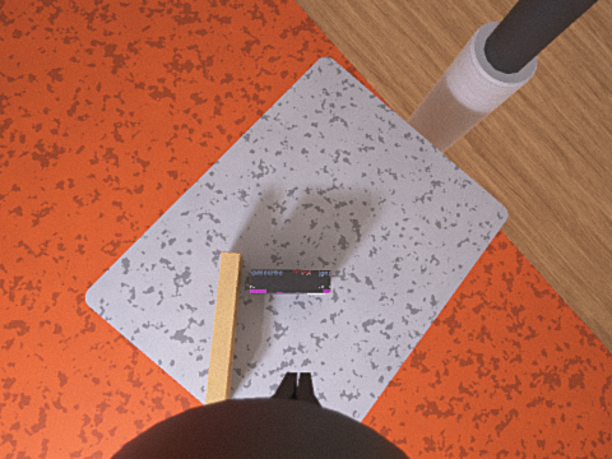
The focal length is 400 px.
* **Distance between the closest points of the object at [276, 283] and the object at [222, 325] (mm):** 11 millimetres
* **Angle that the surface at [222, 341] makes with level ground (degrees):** 0 deg
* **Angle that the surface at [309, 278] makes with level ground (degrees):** 0 deg
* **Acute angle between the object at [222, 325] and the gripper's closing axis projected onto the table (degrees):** 88 deg
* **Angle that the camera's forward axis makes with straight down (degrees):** 12 deg
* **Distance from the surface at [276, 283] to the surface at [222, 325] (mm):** 61 millimetres
